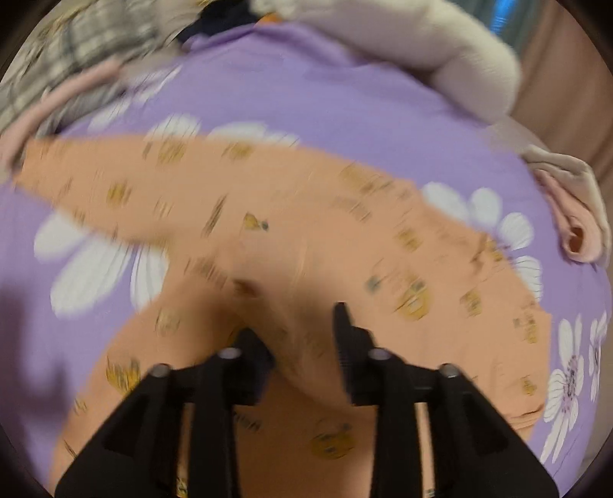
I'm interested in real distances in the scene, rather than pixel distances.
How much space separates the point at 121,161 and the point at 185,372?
22.7 cm

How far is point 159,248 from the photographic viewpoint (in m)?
0.146

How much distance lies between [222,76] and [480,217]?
1.369 feet

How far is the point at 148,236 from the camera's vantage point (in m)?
0.144

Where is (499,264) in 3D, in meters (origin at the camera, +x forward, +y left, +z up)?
(0.208, -0.225, -0.016)

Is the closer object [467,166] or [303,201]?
[303,201]

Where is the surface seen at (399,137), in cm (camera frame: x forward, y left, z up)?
(28.4, -12.9, 15.8)

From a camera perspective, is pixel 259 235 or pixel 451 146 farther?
pixel 451 146

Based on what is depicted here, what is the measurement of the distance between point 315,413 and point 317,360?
1.26 inches

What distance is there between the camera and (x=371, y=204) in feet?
0.674

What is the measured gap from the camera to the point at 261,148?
22.3 centimetres

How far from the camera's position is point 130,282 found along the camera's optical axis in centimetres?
12.8

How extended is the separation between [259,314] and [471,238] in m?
0.241

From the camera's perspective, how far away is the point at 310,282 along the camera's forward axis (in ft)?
0.493

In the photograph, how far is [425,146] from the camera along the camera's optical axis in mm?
281

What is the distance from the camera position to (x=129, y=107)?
0.248 metres

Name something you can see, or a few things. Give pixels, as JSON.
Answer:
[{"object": "rolled pink-and-cream garment", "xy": [571, 207]}]

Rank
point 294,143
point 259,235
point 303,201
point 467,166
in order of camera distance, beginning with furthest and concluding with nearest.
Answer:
point 467,166
point 294,143
point 303,201
point 259,235
